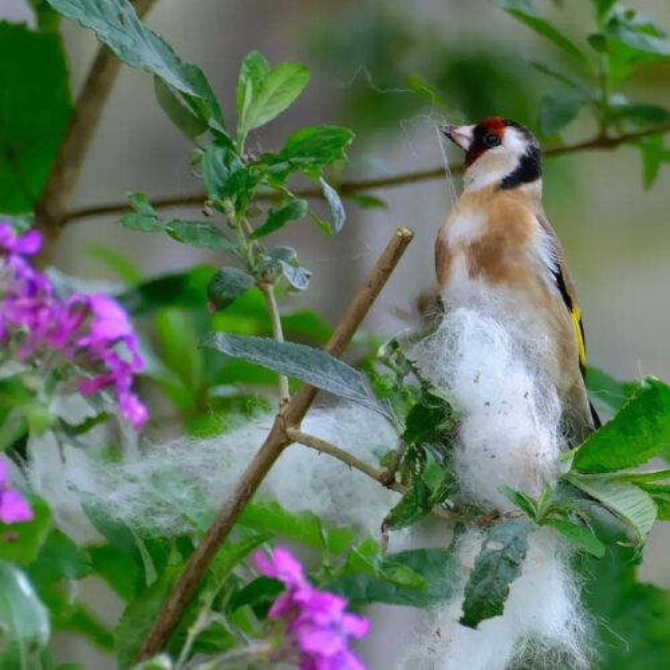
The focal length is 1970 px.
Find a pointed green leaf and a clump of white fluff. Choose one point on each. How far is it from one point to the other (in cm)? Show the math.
Pointed green leaf: at (299, 365), depth ≈ 56.1 cm
Clump of white fluff: at (221, 475), depth ≈ 65.6 cm
Gap across the image ≈ 4.7 cm
Depth gap = 65.6 − 56.1 = 9.5 cm
Straight-line distance = √(gap across the image² + depth gap²) = √(4.7² + 9.5²) = 10.6 cm
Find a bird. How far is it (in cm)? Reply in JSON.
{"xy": [513, 259], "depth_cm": 67.9}
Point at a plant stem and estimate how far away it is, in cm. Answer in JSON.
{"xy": [268, 453], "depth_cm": 57.1}
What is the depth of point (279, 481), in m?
0.68
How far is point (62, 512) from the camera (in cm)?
66.7
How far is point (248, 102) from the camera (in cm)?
62.8
